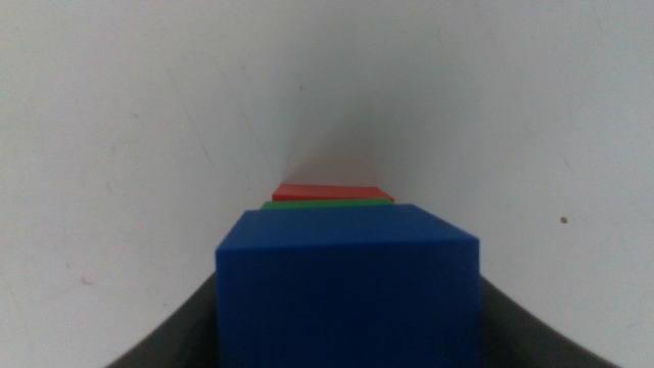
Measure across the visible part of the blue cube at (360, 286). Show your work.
Physical size ≈ 5.6 cm
Endpoints: (217, 286), (479, 286)
Size in pixels = 479 - 217 = 262 px
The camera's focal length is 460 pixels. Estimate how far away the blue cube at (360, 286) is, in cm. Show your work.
Depth = focal length × physical size / size in pixels = 460 × 5.6 / 262 = 9.8 cm
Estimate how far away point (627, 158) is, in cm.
24.1
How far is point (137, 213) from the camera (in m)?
0.233
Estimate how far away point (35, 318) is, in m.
0.237
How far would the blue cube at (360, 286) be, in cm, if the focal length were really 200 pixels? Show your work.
Depth = focal length × physical size / size in pixels = 200 × 5.6 / 262 = 4.3 cm
